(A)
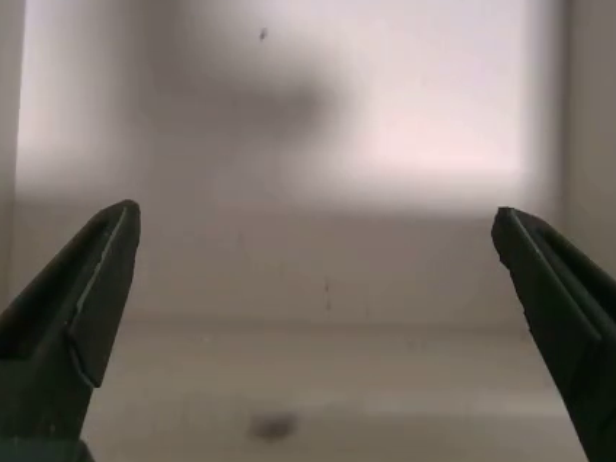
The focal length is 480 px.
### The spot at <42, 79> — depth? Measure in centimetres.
Approx. 26.4 cm.

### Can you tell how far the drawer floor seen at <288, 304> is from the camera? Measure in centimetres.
Approx. 30.6 cm.

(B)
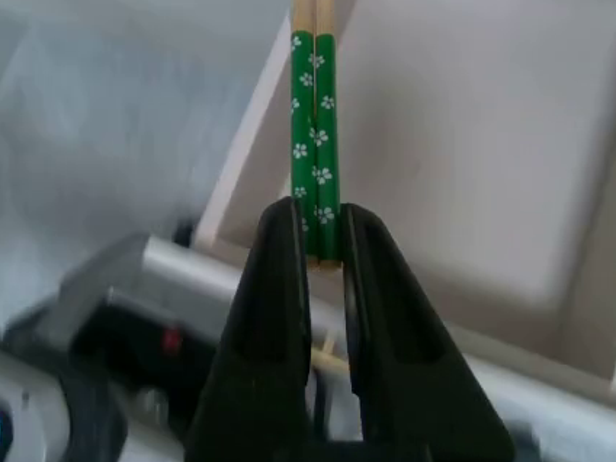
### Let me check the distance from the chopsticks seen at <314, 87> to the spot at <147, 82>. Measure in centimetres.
Approx. 102.0 cm.

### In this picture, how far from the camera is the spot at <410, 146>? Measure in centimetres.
Approx. 56.2 cm.

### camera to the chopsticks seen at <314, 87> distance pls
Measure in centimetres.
Approx. 16.0 cm.

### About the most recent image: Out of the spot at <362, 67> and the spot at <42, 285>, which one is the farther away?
The spot at <42, 285>.

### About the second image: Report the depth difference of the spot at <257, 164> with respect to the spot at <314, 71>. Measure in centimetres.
Approx. 30.7 cm.

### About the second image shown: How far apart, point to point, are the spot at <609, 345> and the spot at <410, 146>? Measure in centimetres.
Approx. 28.7 cm.

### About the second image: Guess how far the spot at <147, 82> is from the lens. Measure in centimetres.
Approx. 106.4 cm.

